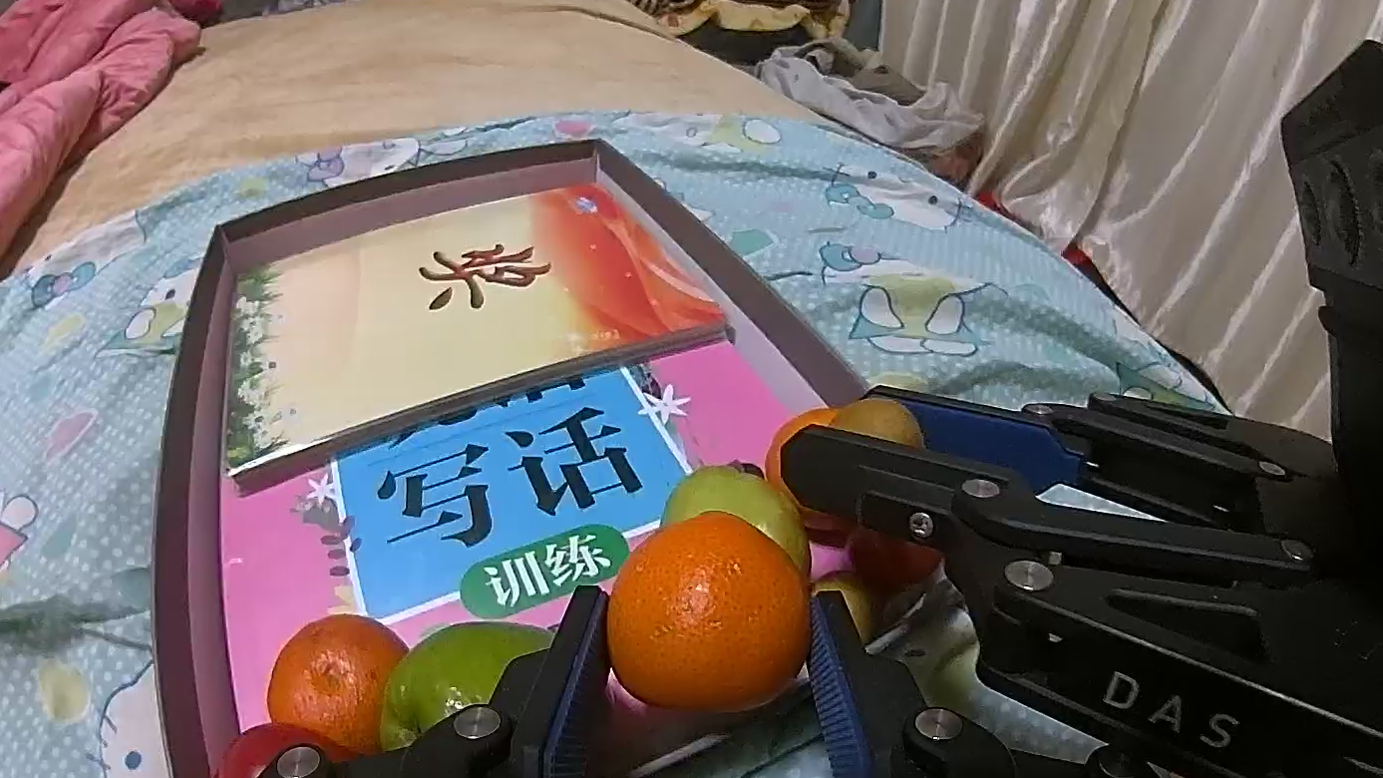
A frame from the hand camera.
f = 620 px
With an aperture of 2 centimeters, is the gripper wide enough for the large orange at (711, 600)?
no
Would a person carrying the large orange at (711, 600) over to the small red tomato at (256, 744) have to move it toward the right or the left side of the photo?
left
Which way, left or right, should the large orange at (711, 600) be dragged across the image to reach the green apple at (451, 672)?
left
